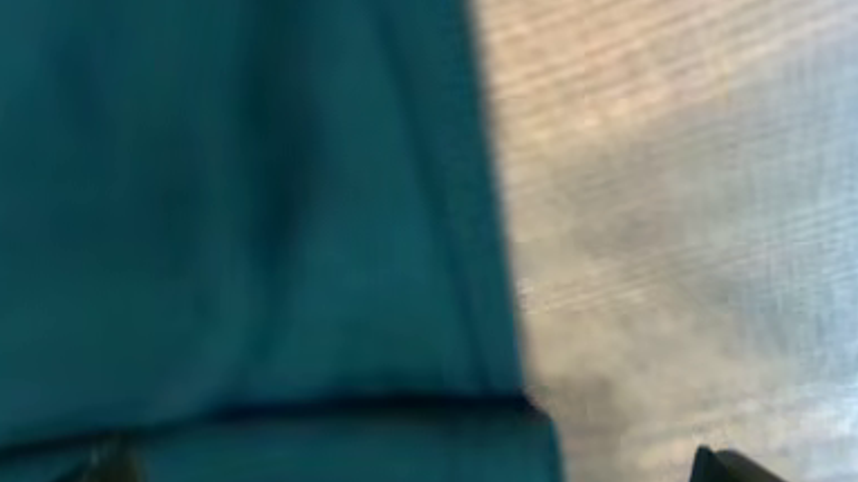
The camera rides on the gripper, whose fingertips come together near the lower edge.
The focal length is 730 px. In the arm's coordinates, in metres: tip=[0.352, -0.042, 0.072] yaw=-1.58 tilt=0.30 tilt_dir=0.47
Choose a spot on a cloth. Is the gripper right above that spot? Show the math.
Cloth: at (110, 207)
Spot straight below the gripper: (485, 297)
Gap right in the image ~ -0.100 m
Gap up in the image ~ 0.019 m
Image right, in the arm's axes = (cos(yaw), sin(yaw)) = (cos(-1.58), sin(-1.58)) = (-0.009, -1.000)
Image up, in the arm's axes = (-sin(yaw), cos(yaw)) = (1.000, -0.009)
Move = gap right * image right + gap up * image up = -0.100 * (-0.009, -1.000) + 0.019 * (1.000, -0.009) = (0.020, 0.100) m
New position = tip + move = (0.352, -0.042) + (0.020, 0.100) = (0.372, 0.058) m
Length of the move = sqrt(0.020**2 + 0.100**2) = 0.102 m
Lined up (within 0.02 m)? 0.102 >= 0.02, so no
